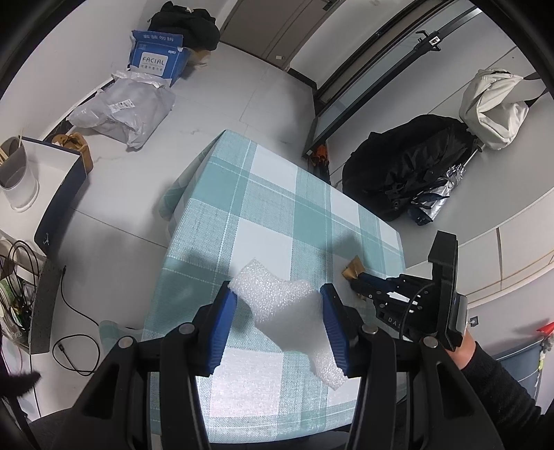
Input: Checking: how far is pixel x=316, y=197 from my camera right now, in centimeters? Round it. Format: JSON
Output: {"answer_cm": 34}
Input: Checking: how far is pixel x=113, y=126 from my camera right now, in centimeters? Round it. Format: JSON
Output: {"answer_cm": 52}
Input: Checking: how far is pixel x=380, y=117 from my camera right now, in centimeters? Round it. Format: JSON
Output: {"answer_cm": 82}
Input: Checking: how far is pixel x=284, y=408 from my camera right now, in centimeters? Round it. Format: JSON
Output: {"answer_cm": 18}
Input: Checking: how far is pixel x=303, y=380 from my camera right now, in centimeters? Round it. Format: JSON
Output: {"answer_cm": 20}
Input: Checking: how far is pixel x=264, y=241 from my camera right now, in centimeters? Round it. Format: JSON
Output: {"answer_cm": 25}
